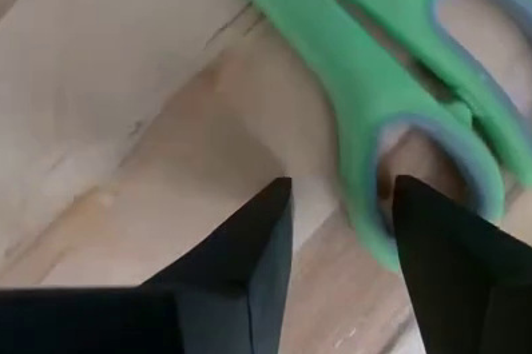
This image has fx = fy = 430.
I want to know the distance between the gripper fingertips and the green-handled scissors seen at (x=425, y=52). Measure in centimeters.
4.0
